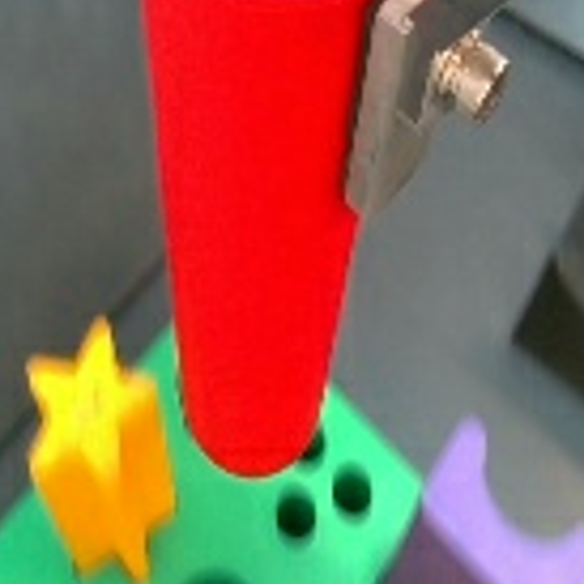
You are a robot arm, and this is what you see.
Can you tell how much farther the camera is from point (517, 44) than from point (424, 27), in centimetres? about 48.8 cm
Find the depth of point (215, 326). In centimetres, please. about 17.6 cm
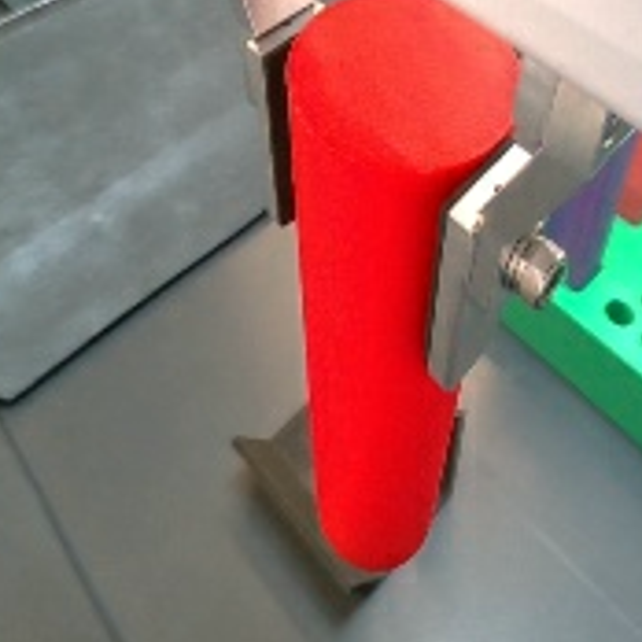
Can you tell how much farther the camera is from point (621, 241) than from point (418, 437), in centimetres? about 29.6 cm
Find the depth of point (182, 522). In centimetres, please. about 41.7 cm
